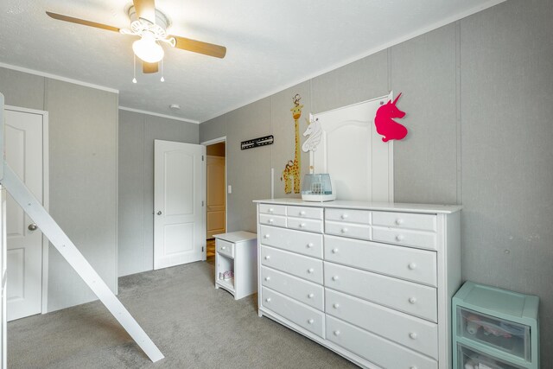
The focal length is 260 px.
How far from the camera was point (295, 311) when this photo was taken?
2311 mm

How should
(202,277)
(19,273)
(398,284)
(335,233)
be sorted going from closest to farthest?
1. (398,284)
2. (335,233)
3. (19,273)
4. (202,277)

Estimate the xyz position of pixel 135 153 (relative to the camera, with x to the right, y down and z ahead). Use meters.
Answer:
(-2.18, -0.48, 4.00)

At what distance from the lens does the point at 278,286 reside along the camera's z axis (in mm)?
2465

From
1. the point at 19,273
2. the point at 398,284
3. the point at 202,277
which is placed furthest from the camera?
the point at 202,277

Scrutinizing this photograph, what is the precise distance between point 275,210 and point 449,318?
1.51m

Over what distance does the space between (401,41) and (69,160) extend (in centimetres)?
359

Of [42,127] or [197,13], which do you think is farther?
[42,127]

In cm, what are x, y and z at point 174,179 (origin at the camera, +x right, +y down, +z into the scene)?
(-171, -9, 434)

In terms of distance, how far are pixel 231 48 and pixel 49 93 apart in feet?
6.99

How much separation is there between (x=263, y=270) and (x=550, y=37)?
2712mm

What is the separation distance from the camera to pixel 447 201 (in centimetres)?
193

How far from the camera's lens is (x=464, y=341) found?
59.8 inches

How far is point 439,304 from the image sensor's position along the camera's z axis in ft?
5.00

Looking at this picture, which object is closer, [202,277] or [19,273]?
[19,273]

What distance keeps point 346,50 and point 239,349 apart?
2755 mm

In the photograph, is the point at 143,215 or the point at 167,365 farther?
the point at 143,215

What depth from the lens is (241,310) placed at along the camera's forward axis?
9.19 feet

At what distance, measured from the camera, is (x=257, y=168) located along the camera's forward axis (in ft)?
11.7

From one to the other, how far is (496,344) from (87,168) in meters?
3.98

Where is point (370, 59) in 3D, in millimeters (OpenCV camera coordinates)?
(854, -1142, 2365)

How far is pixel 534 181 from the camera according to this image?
5.25ft

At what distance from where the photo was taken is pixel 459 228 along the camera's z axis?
1820mm
